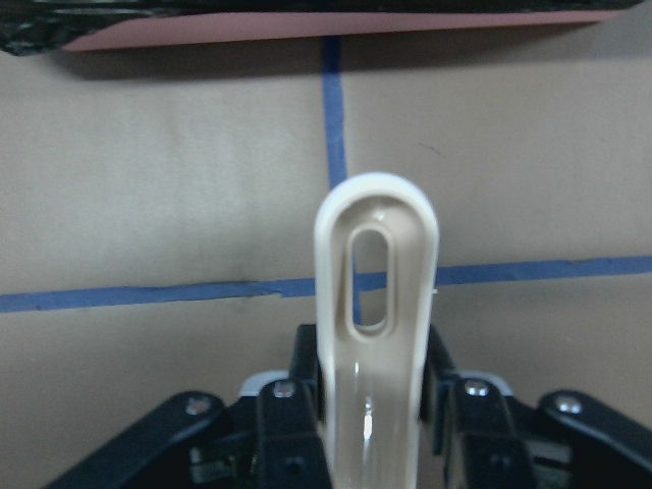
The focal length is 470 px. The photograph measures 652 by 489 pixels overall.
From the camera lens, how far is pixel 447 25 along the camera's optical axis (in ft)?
0.76

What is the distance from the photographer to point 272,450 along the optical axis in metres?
0.09

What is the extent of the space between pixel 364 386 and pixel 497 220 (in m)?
0.13

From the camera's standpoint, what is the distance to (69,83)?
0.830 feet

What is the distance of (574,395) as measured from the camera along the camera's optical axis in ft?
0.35

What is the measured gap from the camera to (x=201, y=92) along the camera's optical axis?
25.2cm

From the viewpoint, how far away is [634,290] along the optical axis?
0.833ft

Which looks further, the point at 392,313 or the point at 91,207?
the point at 91,207

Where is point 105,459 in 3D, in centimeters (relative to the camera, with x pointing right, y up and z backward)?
(-4.2, -4.0, -8.7)

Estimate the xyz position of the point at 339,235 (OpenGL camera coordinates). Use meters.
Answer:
(0.003, 0.002, -0.143)

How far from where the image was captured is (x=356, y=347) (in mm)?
161

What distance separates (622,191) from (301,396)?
228 millimetres

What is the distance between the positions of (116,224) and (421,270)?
0.18 metres

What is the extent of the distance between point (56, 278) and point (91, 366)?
0.05 m

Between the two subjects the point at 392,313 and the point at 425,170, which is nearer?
the point at 392,313

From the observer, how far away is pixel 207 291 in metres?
0.26

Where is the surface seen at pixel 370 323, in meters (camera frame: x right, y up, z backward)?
(0.021, -0.043, -0.252)

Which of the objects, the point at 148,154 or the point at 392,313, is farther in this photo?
the point at 148,154

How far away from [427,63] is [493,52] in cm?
3.6

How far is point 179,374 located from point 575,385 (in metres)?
0.21

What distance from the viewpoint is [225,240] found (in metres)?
0.25
